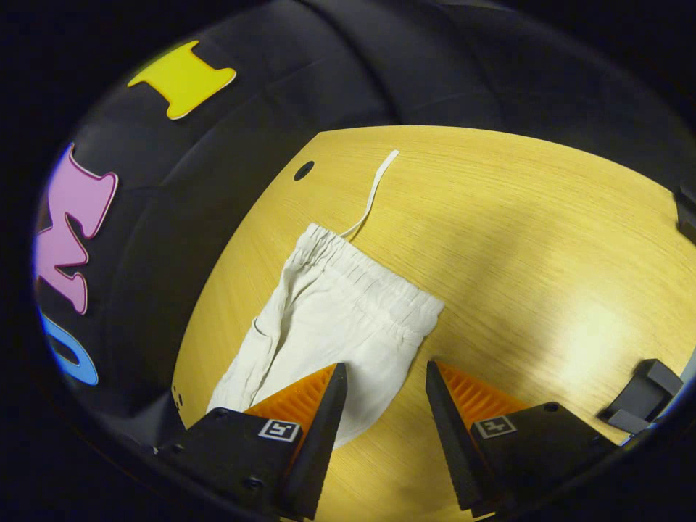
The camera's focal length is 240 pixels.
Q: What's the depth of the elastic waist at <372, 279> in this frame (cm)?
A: 20.5
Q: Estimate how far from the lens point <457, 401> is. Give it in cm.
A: 8.5
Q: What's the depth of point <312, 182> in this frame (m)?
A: 0.400
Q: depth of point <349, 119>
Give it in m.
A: 0.541
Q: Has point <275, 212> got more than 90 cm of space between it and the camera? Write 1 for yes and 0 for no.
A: 0
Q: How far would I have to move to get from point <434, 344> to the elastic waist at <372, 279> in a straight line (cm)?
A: 8.4
